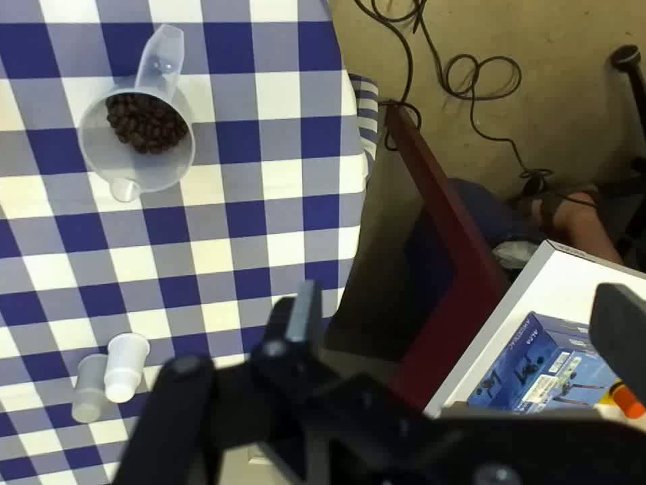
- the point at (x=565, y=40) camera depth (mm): 1249
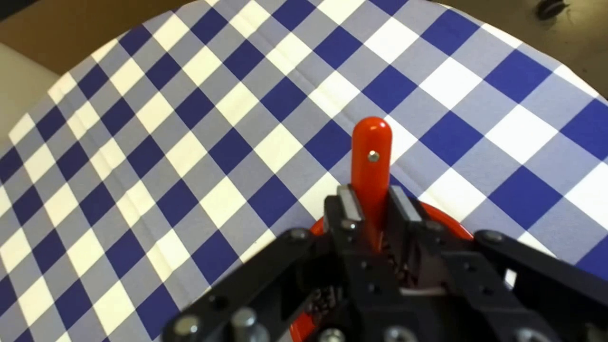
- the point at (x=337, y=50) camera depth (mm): 410
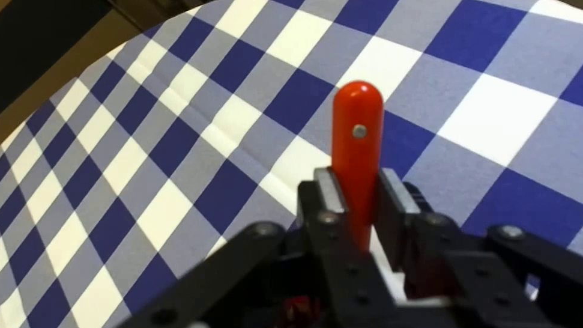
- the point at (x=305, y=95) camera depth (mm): 317
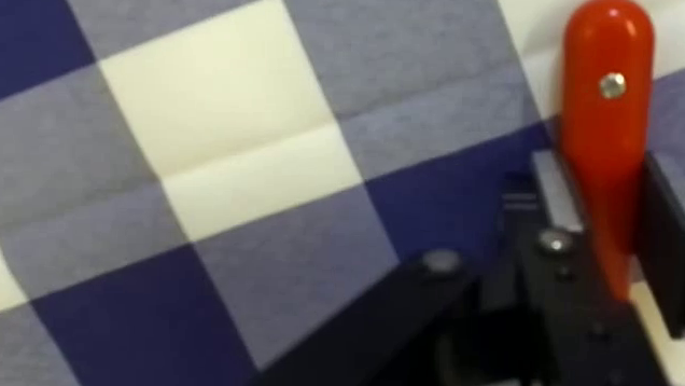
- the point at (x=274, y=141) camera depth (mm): 175
